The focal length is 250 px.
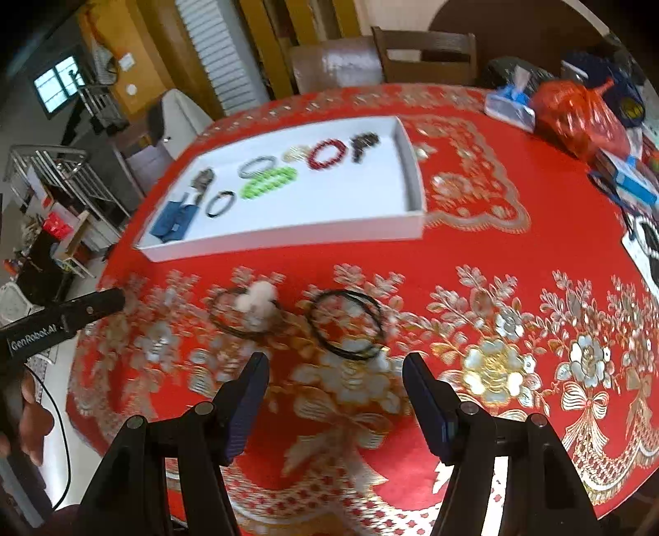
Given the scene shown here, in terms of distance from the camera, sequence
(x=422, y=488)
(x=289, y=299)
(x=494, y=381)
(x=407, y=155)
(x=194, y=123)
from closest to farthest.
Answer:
(x=422, y=488) < (x=494, y=381) < (x=289, y=299) < (x=407, y=155) < (x=194, y=123)

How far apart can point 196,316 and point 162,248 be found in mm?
108

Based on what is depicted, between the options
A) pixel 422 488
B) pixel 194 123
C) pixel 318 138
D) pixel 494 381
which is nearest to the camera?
pixel 422 488

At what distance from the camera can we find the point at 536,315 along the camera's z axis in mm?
159

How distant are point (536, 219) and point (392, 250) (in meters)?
0.175

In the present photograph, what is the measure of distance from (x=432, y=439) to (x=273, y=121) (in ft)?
1.910

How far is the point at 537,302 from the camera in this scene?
163mm

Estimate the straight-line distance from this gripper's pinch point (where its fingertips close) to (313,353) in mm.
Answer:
58

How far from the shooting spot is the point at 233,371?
189 mm

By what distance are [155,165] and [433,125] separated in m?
1.057

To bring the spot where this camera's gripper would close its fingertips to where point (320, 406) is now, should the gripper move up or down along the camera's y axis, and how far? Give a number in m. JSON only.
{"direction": "down", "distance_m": 0.043}

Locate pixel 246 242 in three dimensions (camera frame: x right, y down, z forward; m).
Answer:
(-0.084, -0.049, 0.237)

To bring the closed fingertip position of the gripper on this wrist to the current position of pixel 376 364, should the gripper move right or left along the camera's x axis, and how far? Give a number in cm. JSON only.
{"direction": "right", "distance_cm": 3.0}

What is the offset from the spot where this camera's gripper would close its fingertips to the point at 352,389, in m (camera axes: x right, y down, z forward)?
(0.013, 0.030, 0.037)

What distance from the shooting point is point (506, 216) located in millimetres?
211

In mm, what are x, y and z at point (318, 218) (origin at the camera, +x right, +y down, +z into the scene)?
(-14, -75, 251)

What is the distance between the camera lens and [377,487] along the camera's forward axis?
0.129 meters

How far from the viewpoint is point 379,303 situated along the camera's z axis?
0.636ft

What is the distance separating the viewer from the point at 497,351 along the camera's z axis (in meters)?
0.155

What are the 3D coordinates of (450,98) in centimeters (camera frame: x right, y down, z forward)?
(25.7, -42.0, 38.7)

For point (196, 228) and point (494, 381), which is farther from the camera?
point (196, 228)

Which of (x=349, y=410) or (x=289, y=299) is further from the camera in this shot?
(x=289, y=299)

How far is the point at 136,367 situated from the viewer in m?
0.210

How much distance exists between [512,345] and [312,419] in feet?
0.518

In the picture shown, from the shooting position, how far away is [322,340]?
0.189 m

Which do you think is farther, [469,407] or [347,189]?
[347,189]

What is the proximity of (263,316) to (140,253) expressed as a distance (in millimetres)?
277
